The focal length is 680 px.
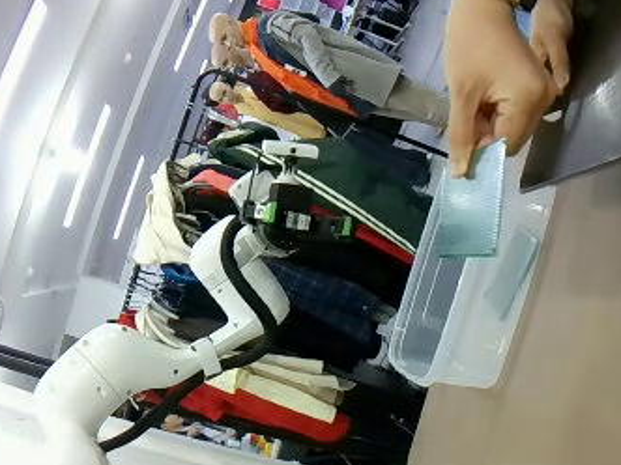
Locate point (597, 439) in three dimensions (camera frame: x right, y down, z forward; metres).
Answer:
(0.274, 0.196, 0.582)

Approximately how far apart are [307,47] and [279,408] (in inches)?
72.52

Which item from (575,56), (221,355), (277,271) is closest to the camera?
(575,56)

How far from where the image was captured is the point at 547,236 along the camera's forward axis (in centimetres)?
82.6

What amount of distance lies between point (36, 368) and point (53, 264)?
3.45 m

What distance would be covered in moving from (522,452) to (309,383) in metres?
1.37

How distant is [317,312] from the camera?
2.00 m

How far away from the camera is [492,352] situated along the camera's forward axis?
0.81 metres

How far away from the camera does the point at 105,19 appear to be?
465.9 cm

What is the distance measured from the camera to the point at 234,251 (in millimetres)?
901

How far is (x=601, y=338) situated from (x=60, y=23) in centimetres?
386.2

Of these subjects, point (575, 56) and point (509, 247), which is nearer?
point (575, 56)

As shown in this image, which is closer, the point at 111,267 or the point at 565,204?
the point at 565,204

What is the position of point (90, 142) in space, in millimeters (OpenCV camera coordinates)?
(-1856, -780, 5483)

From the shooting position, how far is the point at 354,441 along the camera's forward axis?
7.139 feet

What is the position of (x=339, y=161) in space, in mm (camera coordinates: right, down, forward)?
(81, -205, 1939)

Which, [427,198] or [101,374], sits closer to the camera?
[101,374]

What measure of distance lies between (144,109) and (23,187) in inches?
117.70

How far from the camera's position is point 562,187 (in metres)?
0.83

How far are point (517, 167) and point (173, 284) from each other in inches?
56.60

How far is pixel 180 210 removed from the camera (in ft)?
6.74

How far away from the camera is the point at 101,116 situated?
559.6 centimetres

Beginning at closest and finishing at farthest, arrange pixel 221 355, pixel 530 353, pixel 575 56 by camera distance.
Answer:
1. pixel 575 56
2. pixel 530 353
3. pixel 221 355
